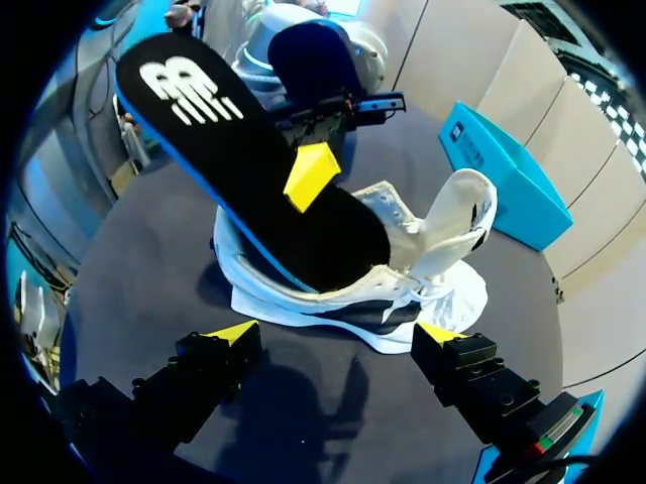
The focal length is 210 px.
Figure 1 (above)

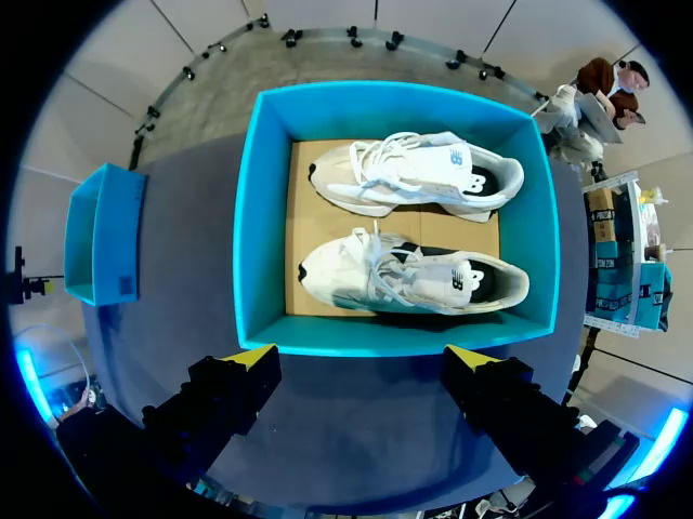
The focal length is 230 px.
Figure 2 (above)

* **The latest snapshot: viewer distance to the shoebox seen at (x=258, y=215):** 9.4 inches
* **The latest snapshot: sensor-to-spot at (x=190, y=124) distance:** 42.0 inches
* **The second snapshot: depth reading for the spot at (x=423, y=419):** 13.7 inches
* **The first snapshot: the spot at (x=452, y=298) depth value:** 6.7 inches
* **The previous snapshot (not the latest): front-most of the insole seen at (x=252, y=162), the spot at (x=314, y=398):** the insole seen at (x=252, y=162)
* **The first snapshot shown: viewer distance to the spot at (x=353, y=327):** 7.3 inches
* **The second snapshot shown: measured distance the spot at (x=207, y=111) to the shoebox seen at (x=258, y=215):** 66.1 inches
